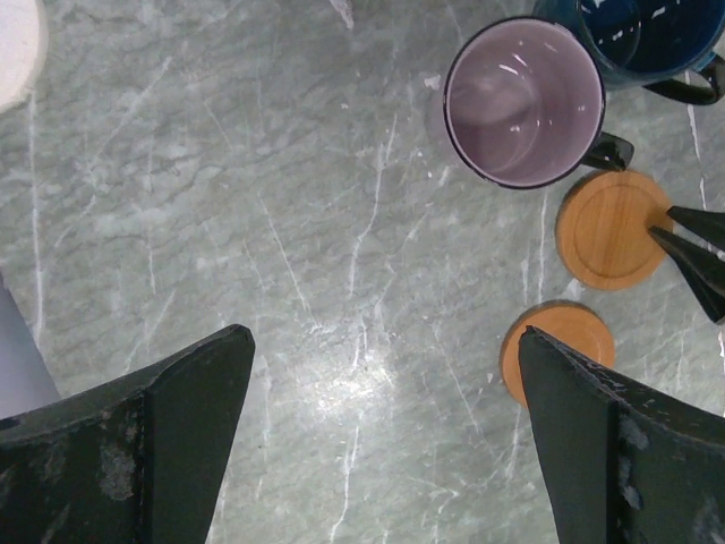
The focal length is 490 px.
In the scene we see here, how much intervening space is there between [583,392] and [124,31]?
353 mm

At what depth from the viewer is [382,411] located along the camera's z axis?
15.03 inches

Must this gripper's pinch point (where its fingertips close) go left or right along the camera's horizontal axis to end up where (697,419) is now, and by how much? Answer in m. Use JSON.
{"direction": "right", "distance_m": 0.047}

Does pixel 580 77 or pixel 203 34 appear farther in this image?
pixel 203 34

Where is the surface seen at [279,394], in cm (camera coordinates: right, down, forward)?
(-6.2, 9.3, 37.8)

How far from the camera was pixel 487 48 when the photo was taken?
0.277 meters

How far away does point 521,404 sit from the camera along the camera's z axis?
0.378 metres

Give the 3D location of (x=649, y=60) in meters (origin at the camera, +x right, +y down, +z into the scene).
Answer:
(0.185, -0.136, 0.299)

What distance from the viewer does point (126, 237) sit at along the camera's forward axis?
35.2cm

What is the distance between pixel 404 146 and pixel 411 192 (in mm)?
32

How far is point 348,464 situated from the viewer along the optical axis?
0.391 m

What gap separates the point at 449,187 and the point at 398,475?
0.232 metres

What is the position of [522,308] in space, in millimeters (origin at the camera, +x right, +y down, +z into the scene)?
(123, 28, 366)

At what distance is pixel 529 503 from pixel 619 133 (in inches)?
12.08

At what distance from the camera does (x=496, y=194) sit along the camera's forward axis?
0.349m

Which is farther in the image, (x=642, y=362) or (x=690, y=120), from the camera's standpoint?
(x=642, y=362)

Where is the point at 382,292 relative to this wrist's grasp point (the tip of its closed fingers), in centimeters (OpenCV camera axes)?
(0.9, -0.3, 21.3)

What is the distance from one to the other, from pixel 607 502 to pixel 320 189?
292mm

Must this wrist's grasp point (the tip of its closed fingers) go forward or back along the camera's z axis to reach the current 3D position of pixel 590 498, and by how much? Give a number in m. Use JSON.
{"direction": "back", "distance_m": 0.060}

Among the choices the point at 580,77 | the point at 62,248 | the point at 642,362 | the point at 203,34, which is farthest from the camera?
the point at 642,362

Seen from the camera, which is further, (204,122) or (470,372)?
(470,372)

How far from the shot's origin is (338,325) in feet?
1.205

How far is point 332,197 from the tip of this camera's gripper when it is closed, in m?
0.213

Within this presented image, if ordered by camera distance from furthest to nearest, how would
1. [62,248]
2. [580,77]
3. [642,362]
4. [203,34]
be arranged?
[642,362], [62,248], [203,34], [580,77]

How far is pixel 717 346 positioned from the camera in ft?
1.229

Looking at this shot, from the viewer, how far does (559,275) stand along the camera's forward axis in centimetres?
36.1

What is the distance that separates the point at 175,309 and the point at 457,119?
0.241m
